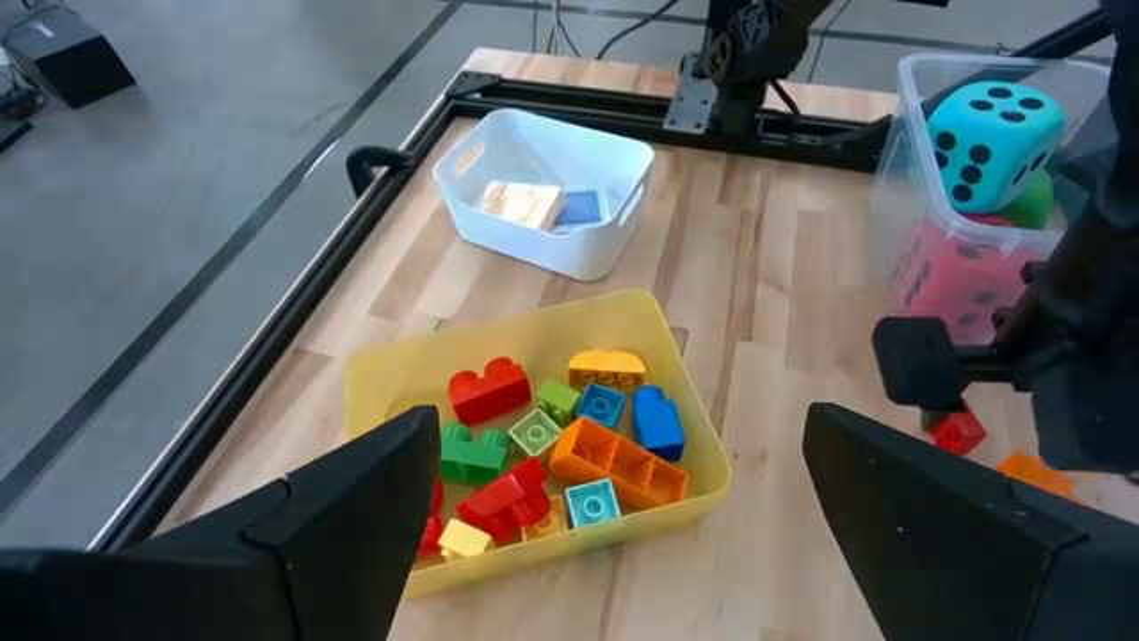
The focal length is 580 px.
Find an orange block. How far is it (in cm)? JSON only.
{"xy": [595, 454], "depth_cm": 41.8}
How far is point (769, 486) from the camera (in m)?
0.443
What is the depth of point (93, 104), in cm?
258.5
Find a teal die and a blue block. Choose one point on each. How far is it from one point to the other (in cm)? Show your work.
Teal die: pixel (999, 118), depth ≈ 45.5 cm
Blue block: pixel (659, 430), depth ≈ 43.9 cm
Offset in the image plane ≈ 36.8 cm
Depth offset = 45.5 - 43.9 = 1.6 cm
Straight-line distance = sqrt(offset in the image plane^2 + depth offset^2) = sqrt(36.8^2 + 1.6^2) = 36.8 cm
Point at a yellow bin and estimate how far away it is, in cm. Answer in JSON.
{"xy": [397, 374], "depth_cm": 48.3}
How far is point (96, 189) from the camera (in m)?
2.200
